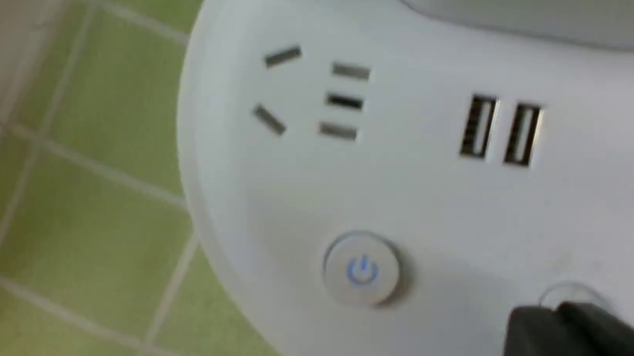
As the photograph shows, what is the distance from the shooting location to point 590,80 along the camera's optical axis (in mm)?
143

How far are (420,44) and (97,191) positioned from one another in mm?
91

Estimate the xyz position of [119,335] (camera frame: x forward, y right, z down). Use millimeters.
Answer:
(183, -52, 41)

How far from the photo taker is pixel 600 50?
14.3 centimetres

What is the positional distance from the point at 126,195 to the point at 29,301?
39 mm

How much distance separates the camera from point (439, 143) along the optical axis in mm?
145

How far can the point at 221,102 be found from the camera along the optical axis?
0.484ft

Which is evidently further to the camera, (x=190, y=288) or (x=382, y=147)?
(x=190, y=288)

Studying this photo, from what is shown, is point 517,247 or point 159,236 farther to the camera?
point 159,236

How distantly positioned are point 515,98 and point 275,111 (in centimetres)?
4.9

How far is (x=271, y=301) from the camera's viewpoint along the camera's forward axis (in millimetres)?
151

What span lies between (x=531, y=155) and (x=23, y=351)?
13.7 centimetres

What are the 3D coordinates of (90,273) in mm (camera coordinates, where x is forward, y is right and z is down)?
(182, -59, 25)

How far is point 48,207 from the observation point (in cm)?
18.0

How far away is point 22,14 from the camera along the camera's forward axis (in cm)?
17.4

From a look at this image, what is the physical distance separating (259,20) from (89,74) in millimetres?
56

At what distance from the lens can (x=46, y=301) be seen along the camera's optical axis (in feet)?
0.60

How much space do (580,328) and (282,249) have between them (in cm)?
6.2

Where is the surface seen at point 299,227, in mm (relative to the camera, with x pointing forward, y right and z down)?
(148, -4, 10)

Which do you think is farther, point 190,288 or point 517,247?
point 190,288

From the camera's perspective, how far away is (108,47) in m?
0.18
